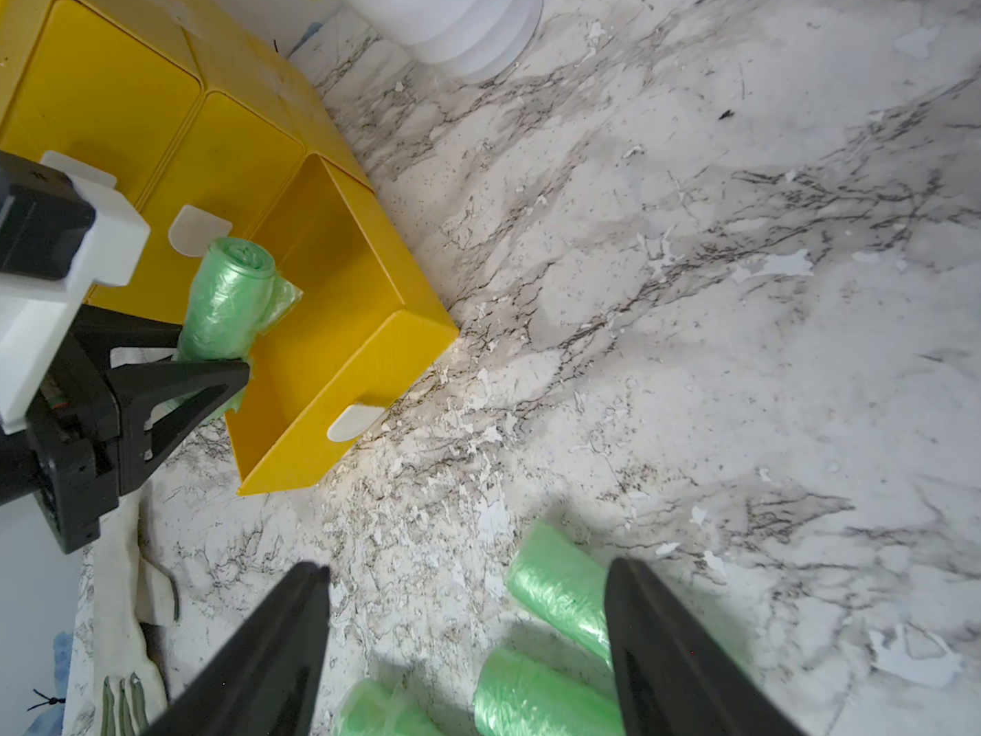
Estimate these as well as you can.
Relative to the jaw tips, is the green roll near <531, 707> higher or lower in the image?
lower
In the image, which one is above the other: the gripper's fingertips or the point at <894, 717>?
the gripper's fingertips
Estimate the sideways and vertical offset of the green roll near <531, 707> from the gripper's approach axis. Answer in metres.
0.036m right, 0.165m down
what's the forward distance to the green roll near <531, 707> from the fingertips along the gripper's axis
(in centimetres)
6.1cm
